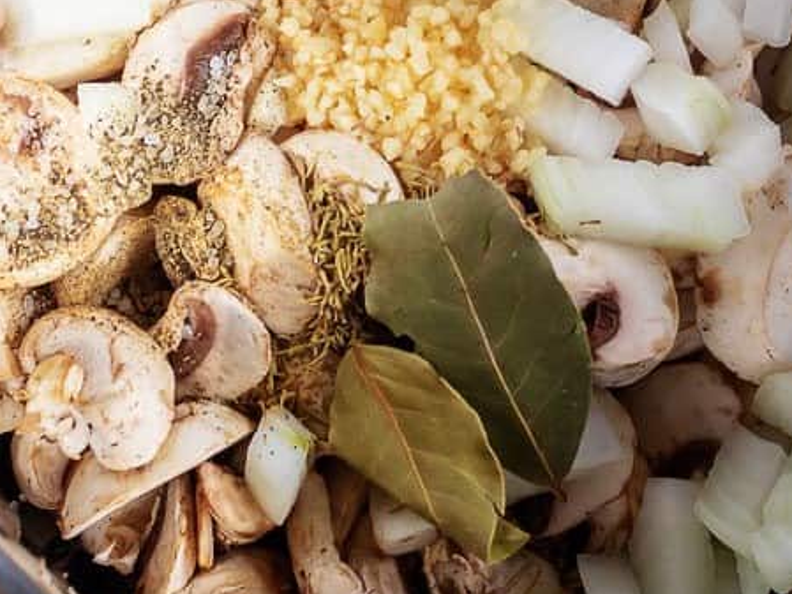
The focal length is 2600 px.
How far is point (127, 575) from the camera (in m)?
0.47
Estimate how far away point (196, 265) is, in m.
0.47
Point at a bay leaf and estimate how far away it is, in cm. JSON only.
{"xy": [487, 318], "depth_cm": 46.3}
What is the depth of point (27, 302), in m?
0.47
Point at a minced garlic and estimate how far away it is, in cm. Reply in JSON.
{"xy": [397, 32], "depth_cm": 47.1}
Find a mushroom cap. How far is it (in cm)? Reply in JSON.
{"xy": [0, 185], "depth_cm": 45.9}
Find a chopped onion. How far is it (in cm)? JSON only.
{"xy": [639, 203], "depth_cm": 47.6}
